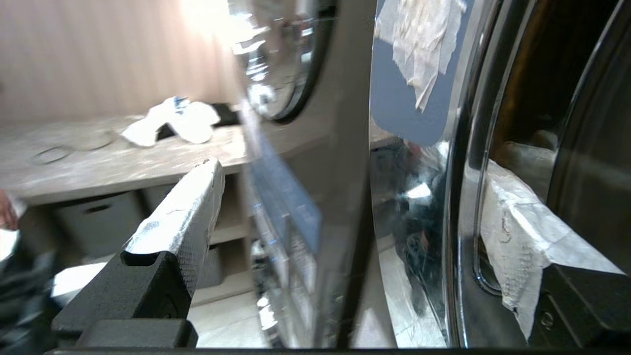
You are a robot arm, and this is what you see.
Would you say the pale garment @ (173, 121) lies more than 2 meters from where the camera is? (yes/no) No
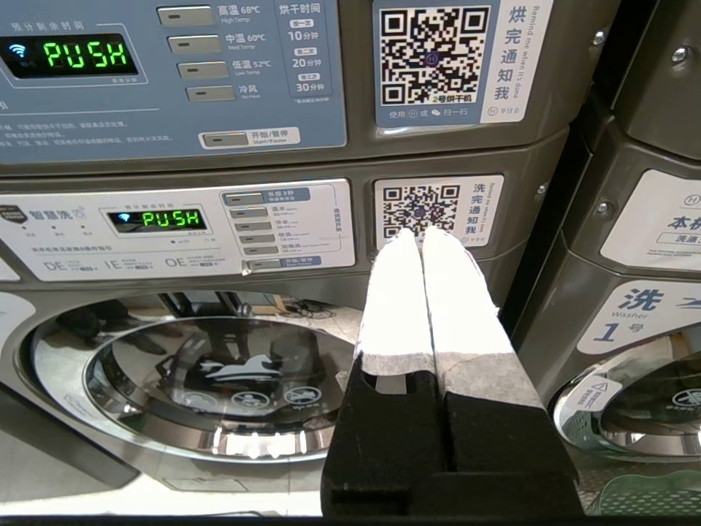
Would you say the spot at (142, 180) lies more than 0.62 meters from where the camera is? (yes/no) No
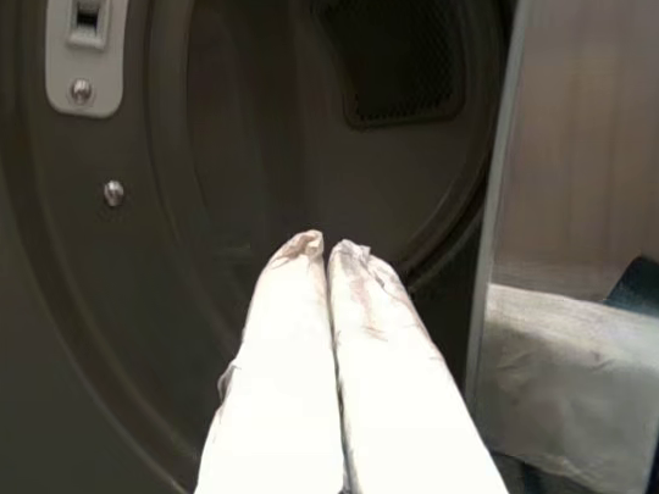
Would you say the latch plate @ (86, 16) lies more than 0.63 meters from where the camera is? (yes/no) No
